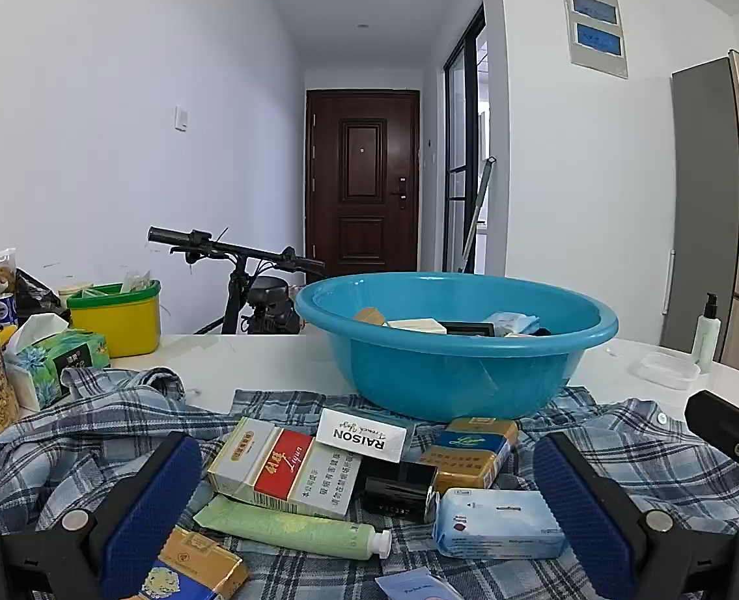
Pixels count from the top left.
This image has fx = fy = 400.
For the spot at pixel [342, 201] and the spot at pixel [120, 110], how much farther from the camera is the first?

approximately 3.35 m

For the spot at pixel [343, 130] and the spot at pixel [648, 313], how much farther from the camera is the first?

approximately 2.37 m

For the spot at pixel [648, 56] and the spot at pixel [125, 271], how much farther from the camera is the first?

approximately 0.35 m

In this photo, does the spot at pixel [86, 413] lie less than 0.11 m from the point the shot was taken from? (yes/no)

no

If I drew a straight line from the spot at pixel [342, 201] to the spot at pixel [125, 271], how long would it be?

approximately 3.40 m

